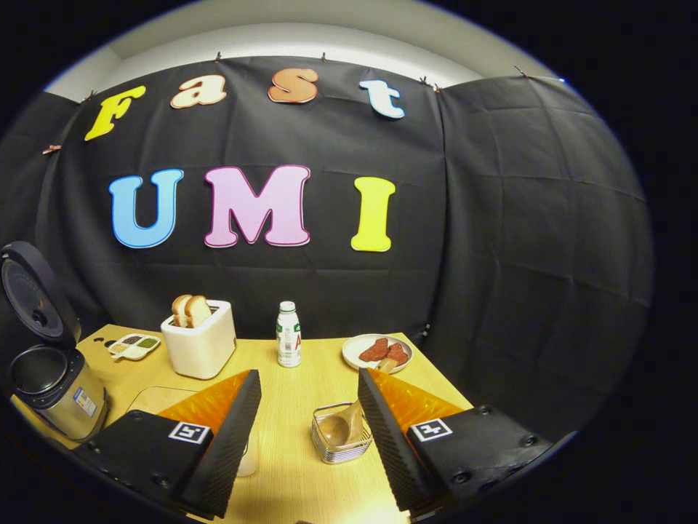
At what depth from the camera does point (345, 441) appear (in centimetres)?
24.4

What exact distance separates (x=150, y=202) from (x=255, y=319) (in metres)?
0.625

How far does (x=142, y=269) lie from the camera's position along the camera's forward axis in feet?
1.907

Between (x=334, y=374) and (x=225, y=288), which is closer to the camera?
(x=334, y=374)

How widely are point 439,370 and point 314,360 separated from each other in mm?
692

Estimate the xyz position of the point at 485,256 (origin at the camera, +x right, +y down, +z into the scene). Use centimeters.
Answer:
(58.0, -2.9, 86.0)

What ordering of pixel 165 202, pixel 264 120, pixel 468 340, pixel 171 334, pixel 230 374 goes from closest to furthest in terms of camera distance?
1. pixel 171 334
2. pixel 230 374
3. pixel 165 202
4. pixel 264 120
5. pixel 468 340

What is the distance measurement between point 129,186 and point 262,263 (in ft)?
2.044

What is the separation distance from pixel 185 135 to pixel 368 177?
0.732 metres

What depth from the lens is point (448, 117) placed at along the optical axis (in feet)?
2.977

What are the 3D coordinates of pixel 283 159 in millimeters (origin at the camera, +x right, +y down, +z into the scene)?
(-215, -415, 732)

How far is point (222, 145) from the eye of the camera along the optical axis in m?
0.639

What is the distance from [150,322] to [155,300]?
0.350 feet

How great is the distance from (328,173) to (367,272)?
44.5cm

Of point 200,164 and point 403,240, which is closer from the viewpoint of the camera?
point 200,164

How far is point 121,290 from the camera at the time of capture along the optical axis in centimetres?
54.4

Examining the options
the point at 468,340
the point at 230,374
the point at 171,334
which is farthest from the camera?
the point at 468,340

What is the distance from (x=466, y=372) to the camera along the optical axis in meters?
0.838

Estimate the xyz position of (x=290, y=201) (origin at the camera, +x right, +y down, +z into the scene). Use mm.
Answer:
(-196, -237, 763)

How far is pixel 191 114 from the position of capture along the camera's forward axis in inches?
21.96

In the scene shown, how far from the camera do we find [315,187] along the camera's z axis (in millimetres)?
787

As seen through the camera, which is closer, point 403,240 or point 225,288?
point 225,288

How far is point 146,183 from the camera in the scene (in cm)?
53.9
